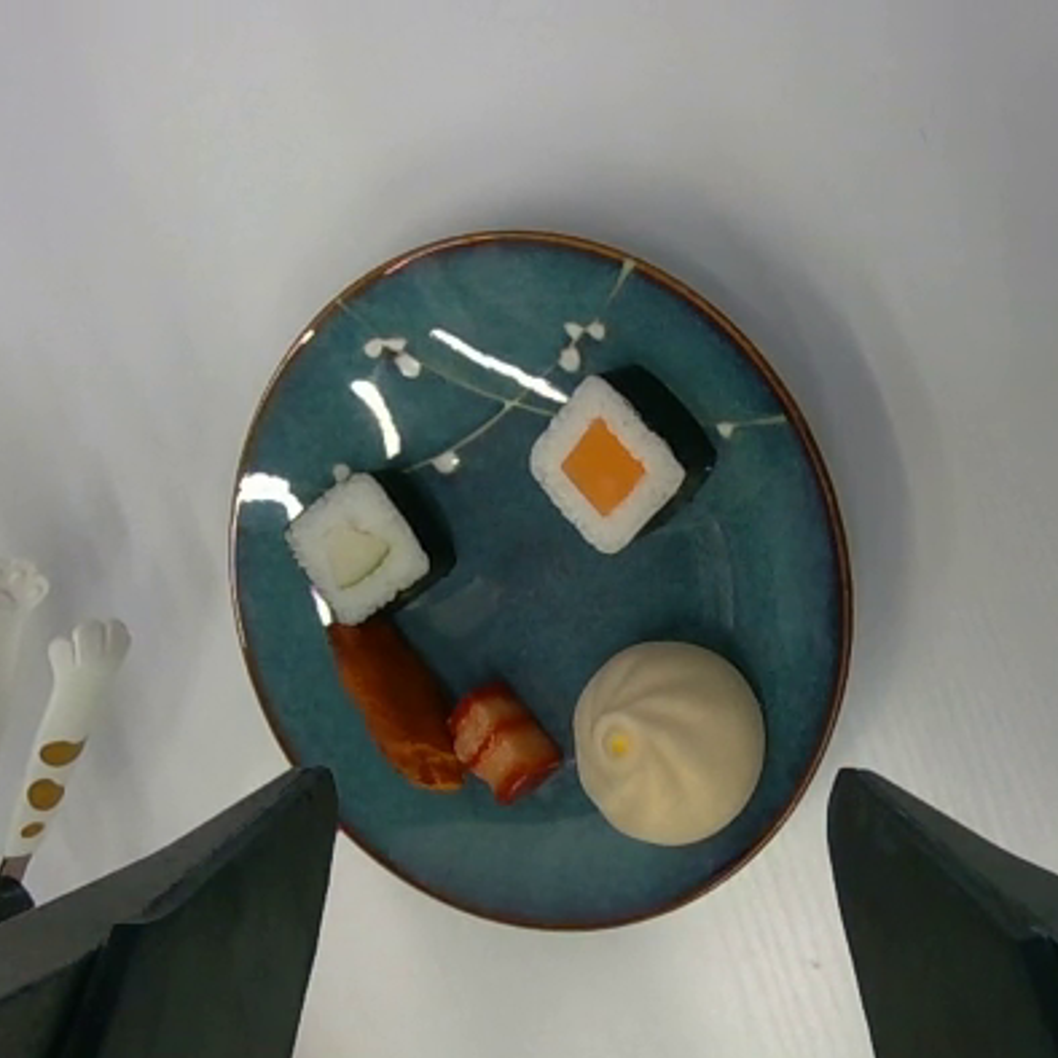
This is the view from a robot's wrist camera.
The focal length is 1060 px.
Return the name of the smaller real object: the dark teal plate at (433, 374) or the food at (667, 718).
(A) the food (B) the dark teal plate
(A)
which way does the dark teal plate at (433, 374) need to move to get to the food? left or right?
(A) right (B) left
(A)
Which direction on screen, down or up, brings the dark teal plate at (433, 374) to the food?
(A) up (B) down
(B)
